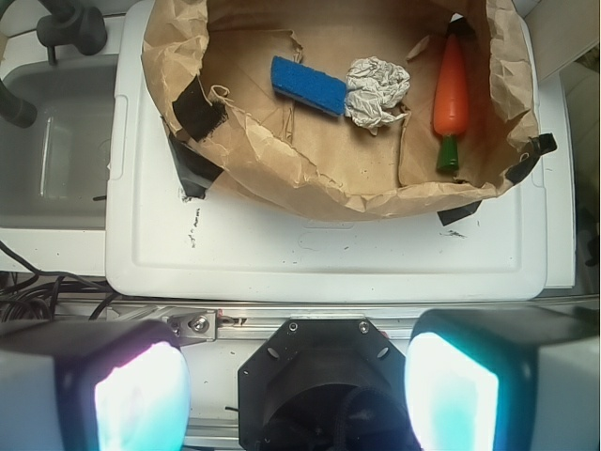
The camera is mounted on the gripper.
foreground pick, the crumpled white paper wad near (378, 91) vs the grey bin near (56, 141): The crumpled white paper wad
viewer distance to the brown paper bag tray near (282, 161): 16.3 centimetres
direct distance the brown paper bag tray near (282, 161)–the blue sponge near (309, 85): 13.7 centimetres
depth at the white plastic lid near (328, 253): 28.1 centimetres
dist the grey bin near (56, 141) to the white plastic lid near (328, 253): 36.3 centimetres
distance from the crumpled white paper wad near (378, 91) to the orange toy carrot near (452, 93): 7.1 centimetres
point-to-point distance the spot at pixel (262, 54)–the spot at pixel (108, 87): 18.8 centimetres
